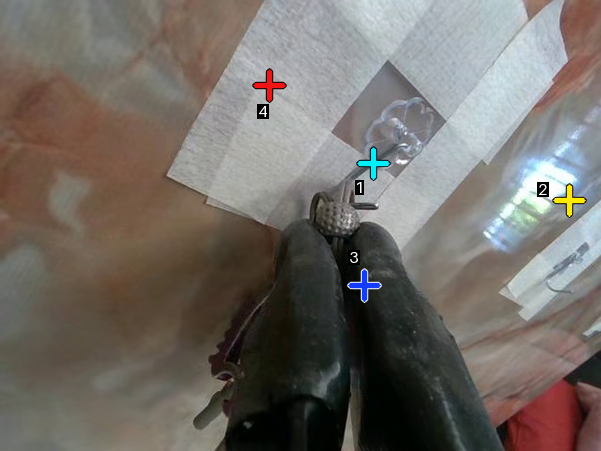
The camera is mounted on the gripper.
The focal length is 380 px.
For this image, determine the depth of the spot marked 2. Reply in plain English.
Roughly 7.4 in.

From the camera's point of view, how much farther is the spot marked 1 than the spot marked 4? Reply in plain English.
1.1 in, approximately.

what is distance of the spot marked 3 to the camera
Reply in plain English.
2.8 in from the camera.

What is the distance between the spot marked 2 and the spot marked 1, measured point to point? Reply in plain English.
I'd say 5.3 in.

